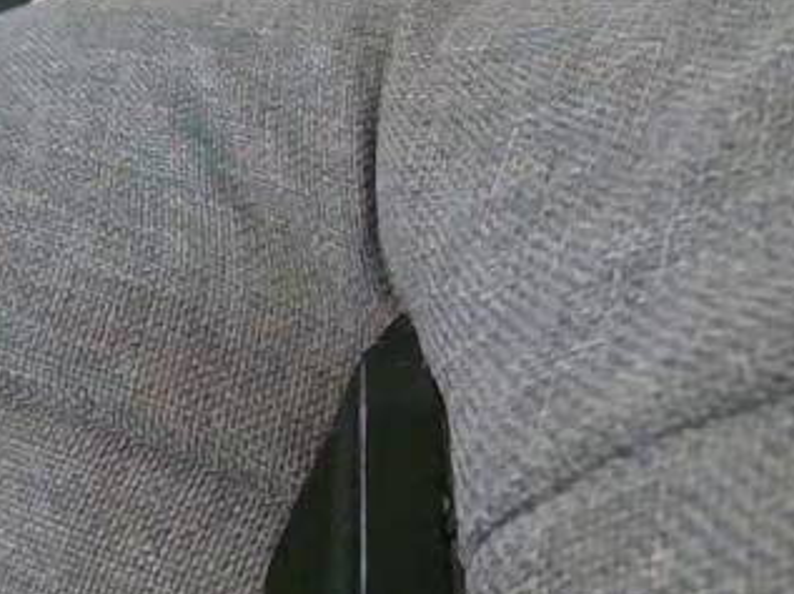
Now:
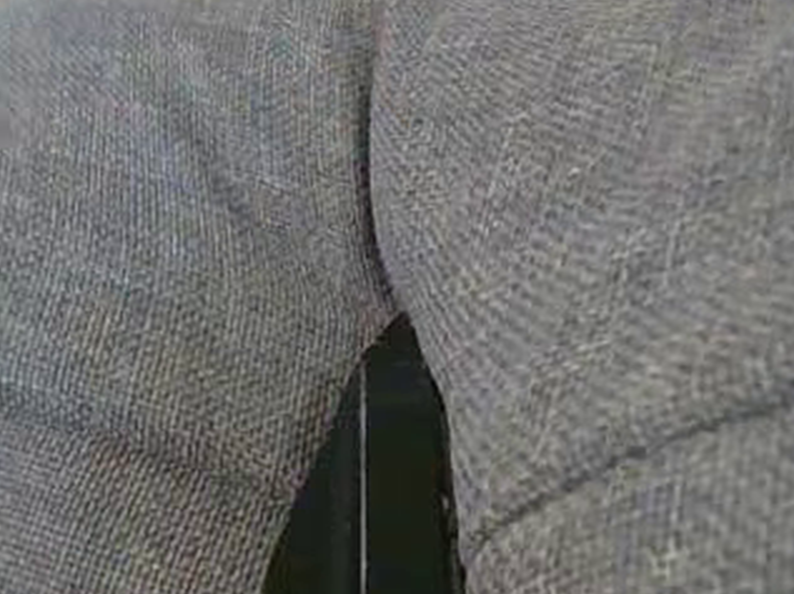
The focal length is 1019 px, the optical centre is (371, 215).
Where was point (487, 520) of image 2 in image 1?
moved
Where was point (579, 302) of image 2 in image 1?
moved
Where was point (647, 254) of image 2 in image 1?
moved
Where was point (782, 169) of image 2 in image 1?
moved
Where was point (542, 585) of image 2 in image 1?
moved
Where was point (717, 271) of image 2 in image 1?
moved
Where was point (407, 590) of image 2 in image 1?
on the gripper
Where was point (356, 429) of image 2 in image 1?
on the gripper
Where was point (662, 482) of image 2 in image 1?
moved
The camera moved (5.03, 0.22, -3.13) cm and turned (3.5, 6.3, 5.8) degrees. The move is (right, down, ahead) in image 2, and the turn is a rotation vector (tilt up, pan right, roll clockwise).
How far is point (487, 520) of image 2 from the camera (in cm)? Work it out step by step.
In image 1: it moved, so can't triangulate
Depth ≈ 6.8 cm
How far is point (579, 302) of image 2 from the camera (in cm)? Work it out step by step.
In image 1: it moved, so can't triangulate
Depth ≈ 7.2 cm
